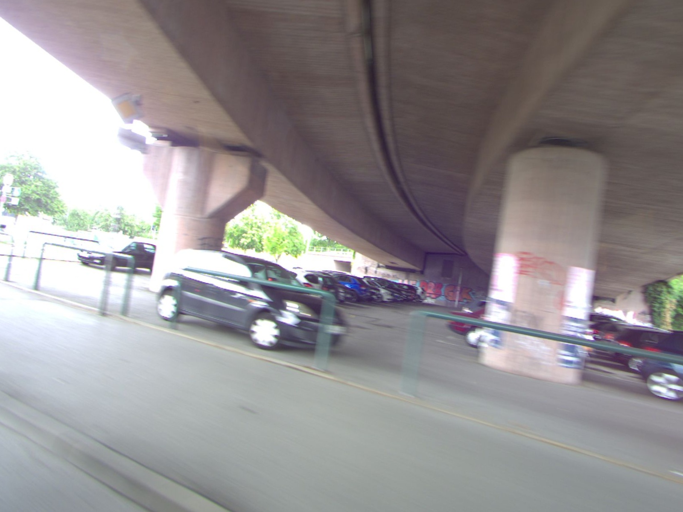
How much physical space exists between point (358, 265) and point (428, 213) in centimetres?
2146

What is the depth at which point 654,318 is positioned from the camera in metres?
36.9

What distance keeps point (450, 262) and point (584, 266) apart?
1479 inches

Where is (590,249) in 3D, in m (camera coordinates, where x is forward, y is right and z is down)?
(8.45, 5.16, -0.13)

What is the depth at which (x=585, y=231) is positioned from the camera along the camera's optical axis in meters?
8.37

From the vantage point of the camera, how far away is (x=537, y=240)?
8.46 metres

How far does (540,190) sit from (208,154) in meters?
9.75

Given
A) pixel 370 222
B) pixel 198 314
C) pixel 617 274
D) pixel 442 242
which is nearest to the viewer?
pixel 198 314

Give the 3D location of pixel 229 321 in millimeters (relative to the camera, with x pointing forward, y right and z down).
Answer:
(7167, -1880, 1055)

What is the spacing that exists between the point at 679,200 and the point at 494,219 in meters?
6.88

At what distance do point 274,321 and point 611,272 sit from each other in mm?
23378

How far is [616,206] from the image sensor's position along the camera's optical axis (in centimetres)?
1249

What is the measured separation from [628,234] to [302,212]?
1562 centimetres

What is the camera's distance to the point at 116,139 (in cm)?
727

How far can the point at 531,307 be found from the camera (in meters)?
8.40

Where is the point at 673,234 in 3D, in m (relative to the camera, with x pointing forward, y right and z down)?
(13.81, 11.37, -0.71)

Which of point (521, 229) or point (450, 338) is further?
point (450, 338)

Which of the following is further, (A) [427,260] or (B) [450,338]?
(A) [427,260]

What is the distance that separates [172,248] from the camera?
43.7 feet

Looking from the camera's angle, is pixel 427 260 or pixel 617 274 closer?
pixel 617 274

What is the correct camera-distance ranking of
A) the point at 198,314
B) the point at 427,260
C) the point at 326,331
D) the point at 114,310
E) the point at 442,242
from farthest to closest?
the point at 427,260, the point at 442,242, the point at 114,310, the point at 198,314, the point at 326,331

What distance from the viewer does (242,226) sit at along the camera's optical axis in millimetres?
65684

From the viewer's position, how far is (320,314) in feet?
21.8
